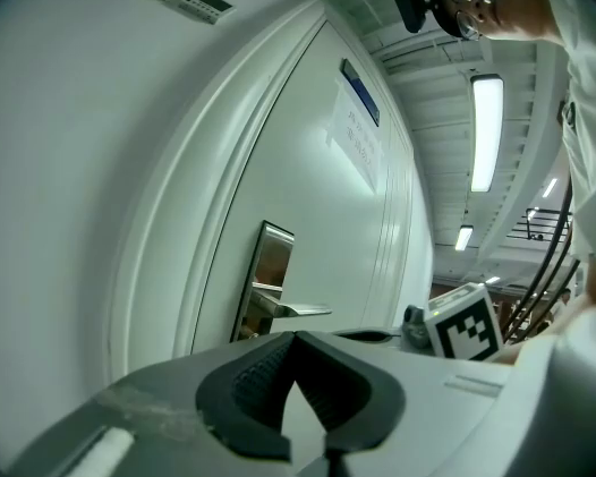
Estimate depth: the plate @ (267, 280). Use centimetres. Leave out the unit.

27.2

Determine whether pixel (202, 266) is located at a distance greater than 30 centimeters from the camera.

no

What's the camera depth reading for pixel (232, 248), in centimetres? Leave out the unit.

23.8

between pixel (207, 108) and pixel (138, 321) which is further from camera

pixel (207, 108)

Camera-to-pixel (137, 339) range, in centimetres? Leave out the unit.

13.1

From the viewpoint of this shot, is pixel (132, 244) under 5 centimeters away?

no

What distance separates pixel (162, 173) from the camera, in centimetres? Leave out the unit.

14.4

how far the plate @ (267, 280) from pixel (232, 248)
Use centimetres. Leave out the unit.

7.9

